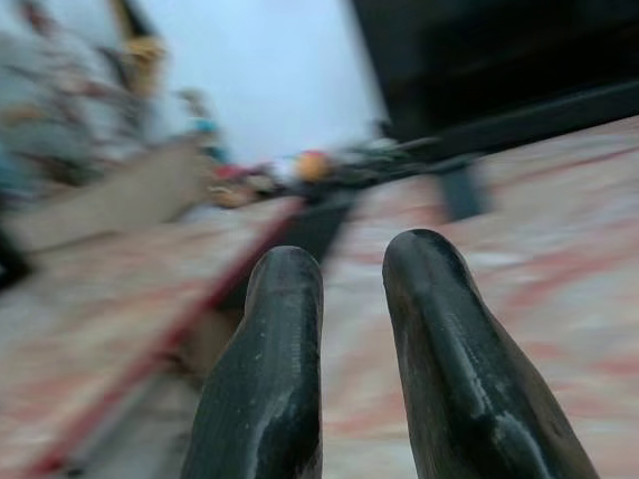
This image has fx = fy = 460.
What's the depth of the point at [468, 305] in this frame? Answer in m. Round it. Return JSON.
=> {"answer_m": 0.07}
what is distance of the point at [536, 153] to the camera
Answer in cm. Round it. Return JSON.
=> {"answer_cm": 82}
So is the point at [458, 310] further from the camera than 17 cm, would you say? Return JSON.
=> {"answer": false}
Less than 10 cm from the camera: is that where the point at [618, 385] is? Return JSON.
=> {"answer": false}
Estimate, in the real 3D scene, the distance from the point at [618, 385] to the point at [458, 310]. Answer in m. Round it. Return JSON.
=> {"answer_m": 0.32}
